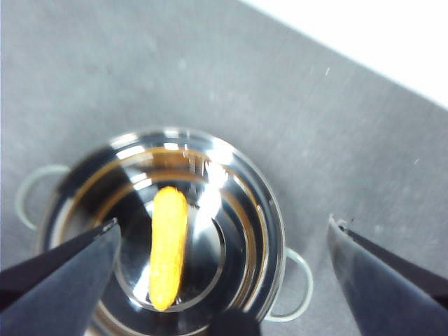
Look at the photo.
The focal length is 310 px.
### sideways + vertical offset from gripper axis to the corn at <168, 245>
left 68 millimeters and down 136 millimeters

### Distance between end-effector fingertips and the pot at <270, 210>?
209 millimeters

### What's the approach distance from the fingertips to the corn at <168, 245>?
181 millimeters

